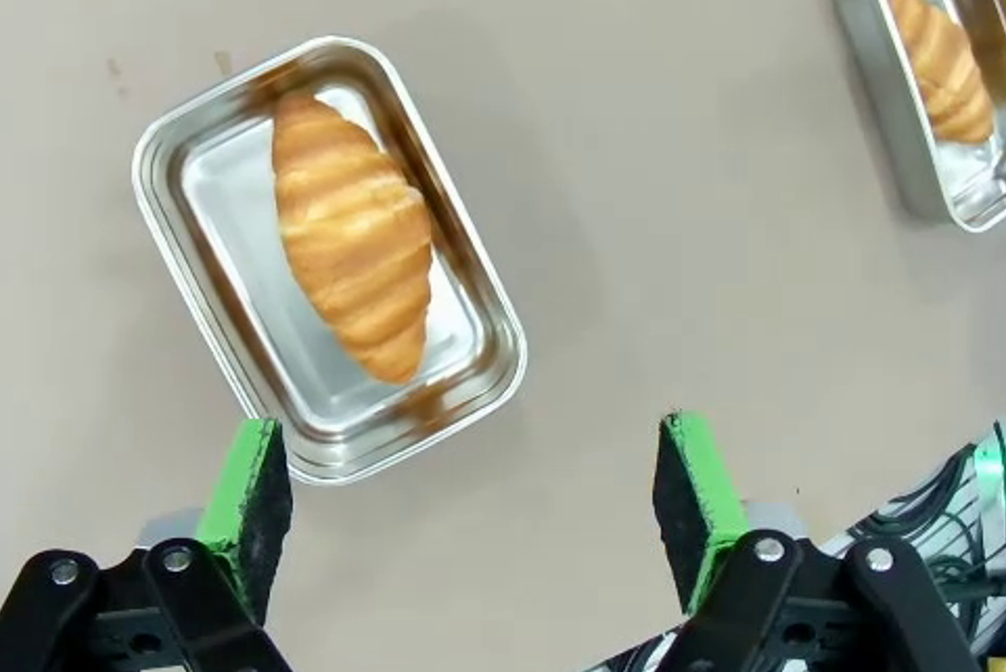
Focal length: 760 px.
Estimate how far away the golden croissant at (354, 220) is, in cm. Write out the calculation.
Real span ≈ 12.1 cm
Edges: (343, 120), (371, 374)
Span in the image = √((371 - 343)² + (374 - 120)²) = 256 px
Depth = focal length × real span / span in the image = 760 × 12.1 / 256 = 35.9 cm
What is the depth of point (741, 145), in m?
0.40
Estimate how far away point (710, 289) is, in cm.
40.5
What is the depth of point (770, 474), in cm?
41.8
